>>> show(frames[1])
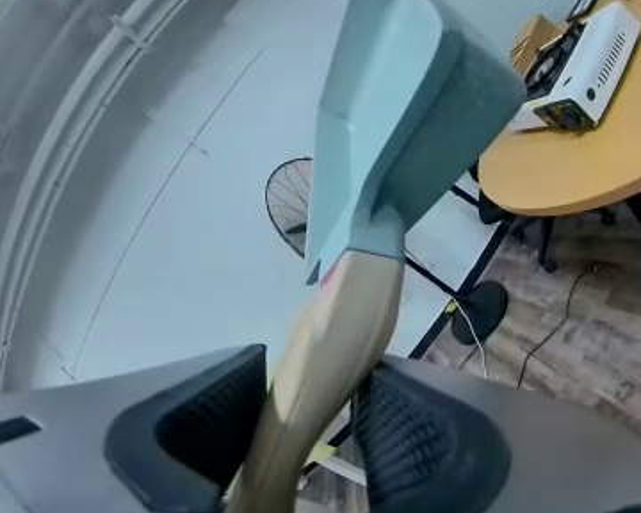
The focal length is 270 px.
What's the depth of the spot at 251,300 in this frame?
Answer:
1.71 m.
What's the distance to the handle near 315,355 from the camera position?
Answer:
0.08 m.
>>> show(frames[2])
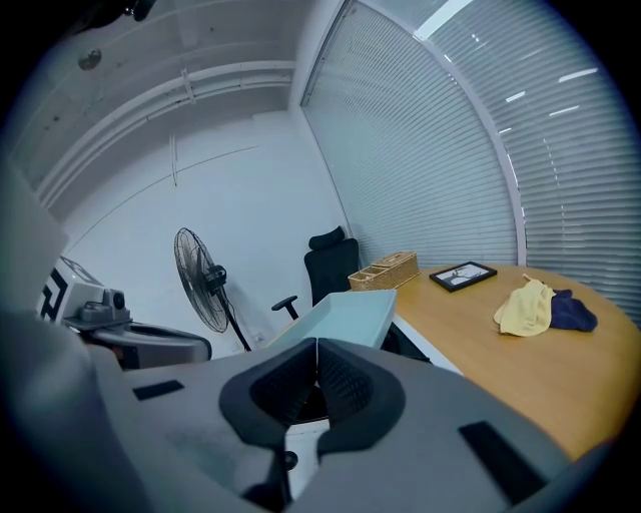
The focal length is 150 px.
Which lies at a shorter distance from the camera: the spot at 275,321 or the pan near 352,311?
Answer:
The pan near 352,311.
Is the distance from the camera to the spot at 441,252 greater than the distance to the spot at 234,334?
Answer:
Nope.
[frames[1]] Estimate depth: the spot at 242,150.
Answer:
1.57 m.
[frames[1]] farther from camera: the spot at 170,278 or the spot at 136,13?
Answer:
The spot at 170,278.
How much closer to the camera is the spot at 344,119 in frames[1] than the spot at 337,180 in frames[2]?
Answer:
0.91 m.
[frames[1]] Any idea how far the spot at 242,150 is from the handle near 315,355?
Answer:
1.71 m.
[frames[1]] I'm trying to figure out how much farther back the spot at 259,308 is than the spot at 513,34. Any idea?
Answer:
0.90 m.
